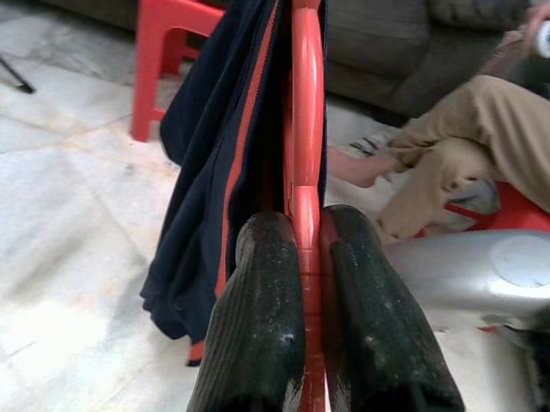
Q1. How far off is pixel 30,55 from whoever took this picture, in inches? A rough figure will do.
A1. Looks like 42 in.

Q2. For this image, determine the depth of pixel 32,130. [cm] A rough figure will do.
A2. 93 cm from the camera.

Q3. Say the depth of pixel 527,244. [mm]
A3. 329 mm from the camera.

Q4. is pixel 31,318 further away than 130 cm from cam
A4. No.

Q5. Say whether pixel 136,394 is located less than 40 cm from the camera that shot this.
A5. No.

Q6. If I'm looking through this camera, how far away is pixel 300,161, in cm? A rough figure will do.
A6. Roughly 9 cm from the viewpoint.

